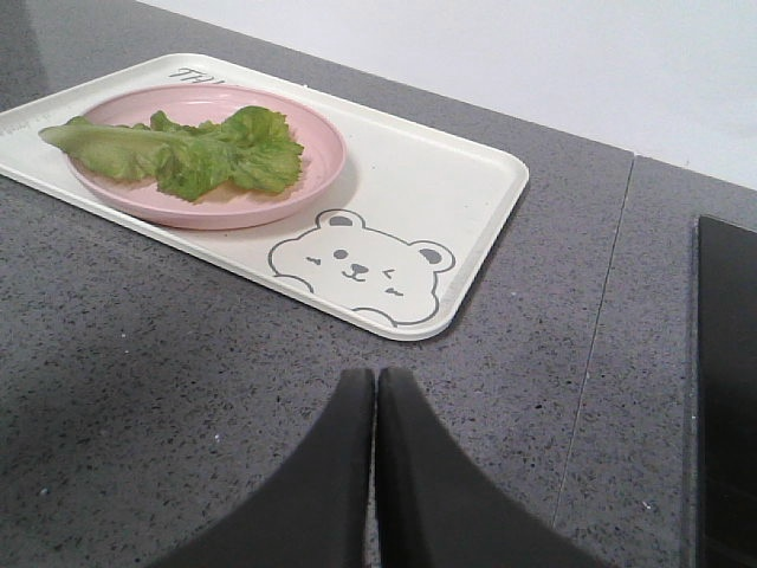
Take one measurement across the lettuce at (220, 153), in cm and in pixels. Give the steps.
Actual size: about 15.5 cm
Edges: (80, 161), (302, 149)
Apparent size = sqrt((302 - 80)^2 + (161 - 149)^2) = 222 px
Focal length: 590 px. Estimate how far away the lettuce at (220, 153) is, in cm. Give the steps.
Depth = focal length * actual size / apparent size = 590 * 15.5 / 222 = 41.2 cm
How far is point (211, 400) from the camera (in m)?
0.290
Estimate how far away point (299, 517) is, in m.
0.068
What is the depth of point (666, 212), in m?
0.517
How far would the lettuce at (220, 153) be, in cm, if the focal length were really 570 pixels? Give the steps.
Depth = focal length * actual size / apparent size = 570 * 15.5 / 222 = 39.8 cm
